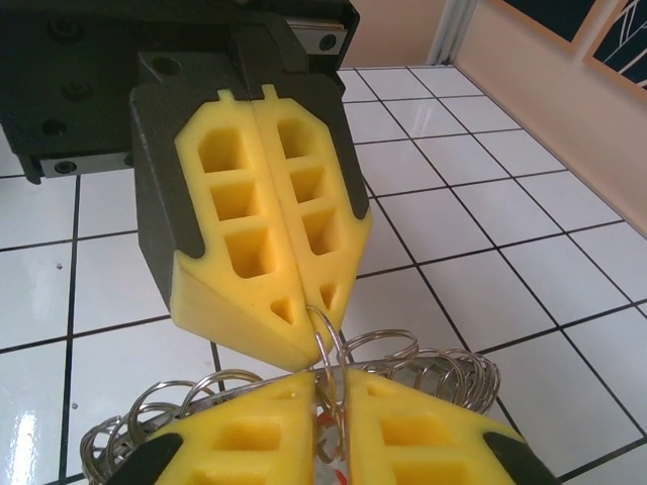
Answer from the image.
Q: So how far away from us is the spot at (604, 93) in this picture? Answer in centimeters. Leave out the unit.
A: 52.3
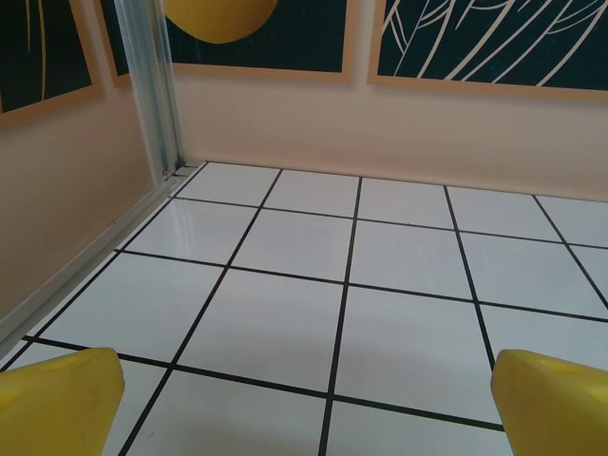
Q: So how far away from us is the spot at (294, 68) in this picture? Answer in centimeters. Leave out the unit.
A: 45.1
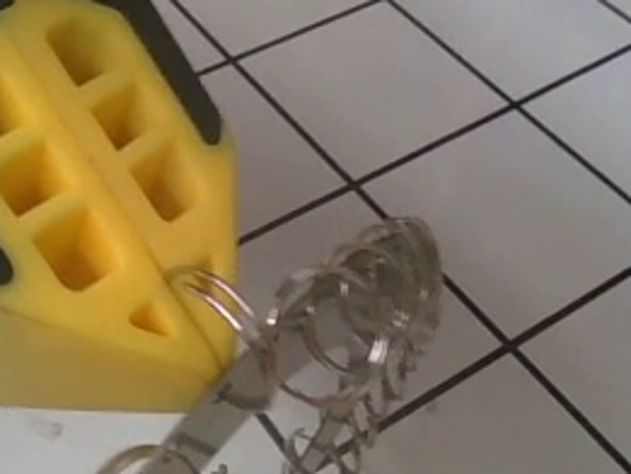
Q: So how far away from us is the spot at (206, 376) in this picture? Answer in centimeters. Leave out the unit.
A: 13.9
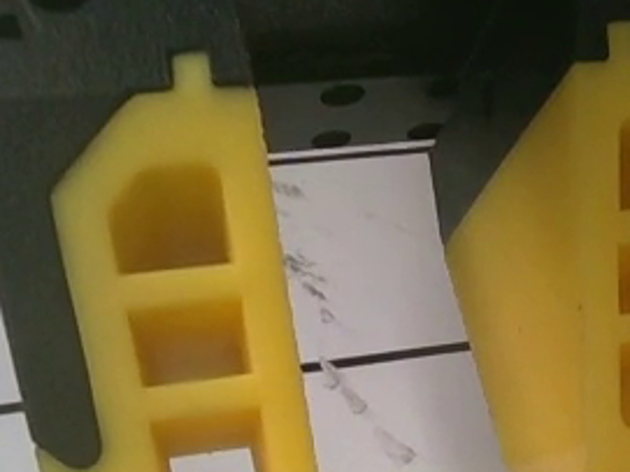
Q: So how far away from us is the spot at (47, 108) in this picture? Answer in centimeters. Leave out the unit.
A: 8.7
